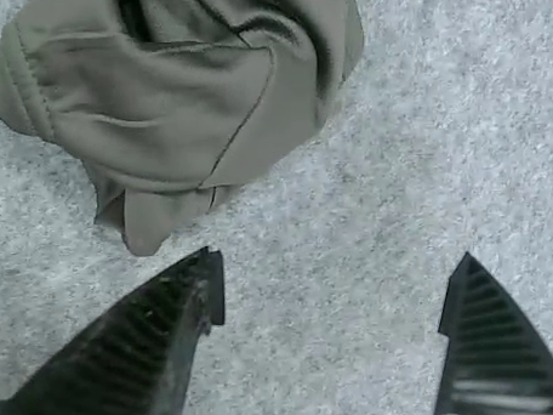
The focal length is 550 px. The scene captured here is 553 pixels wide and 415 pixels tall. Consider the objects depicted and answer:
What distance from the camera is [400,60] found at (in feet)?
0.799

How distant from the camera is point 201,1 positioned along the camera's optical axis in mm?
172

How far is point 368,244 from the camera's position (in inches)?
10.78

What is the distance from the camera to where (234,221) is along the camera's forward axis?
24.0cm

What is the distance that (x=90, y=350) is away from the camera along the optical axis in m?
0.096

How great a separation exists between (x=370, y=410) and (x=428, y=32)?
0.675 ft

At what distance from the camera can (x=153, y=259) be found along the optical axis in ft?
0.756

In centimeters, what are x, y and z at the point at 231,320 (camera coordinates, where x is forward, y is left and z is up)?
(25.7, 2.1, -5.3)

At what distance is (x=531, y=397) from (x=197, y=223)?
16.5 centimetres

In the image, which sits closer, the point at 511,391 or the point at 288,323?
the point at 511,391

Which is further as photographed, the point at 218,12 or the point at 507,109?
the point at 507,109

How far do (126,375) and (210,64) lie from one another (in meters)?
0.108

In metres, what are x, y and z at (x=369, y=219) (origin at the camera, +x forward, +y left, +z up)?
(0.269, -0.045, -0.006)

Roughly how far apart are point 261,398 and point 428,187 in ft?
0.443

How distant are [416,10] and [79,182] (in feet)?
0.518

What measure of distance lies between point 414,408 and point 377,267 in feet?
0.344

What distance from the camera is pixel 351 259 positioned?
0.273 metres

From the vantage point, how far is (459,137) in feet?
0.892

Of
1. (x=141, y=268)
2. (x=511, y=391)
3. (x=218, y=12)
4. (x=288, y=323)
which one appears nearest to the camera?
(x=511, y=391)

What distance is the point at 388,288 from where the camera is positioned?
289 millimetres

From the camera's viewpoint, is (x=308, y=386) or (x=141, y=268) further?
(x=308, y=386)

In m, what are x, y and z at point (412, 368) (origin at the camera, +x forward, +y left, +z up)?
(0.319, -0.077, -0.091)

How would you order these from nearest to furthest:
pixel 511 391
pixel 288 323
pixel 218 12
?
pixel 511 391 < pixel 218 12 < pixel 288 323
